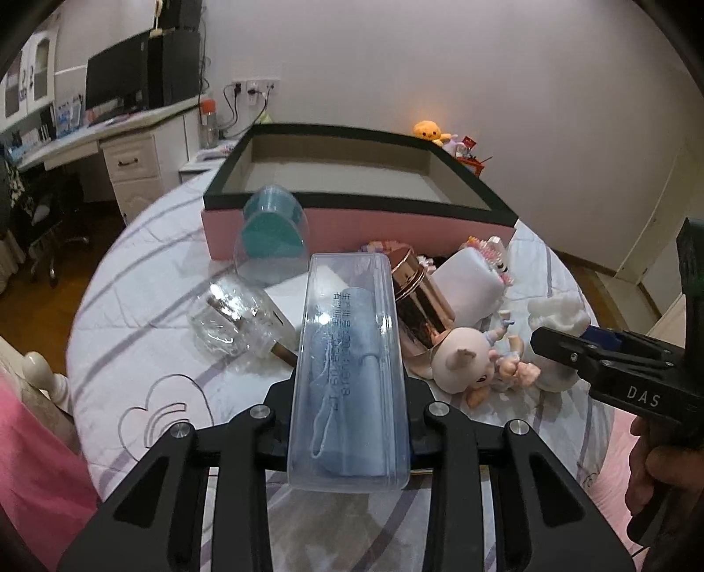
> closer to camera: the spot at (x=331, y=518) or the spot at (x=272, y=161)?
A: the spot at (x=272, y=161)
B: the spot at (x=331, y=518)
B
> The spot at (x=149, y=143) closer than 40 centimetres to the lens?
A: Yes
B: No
B
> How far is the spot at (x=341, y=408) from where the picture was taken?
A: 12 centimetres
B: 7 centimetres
B
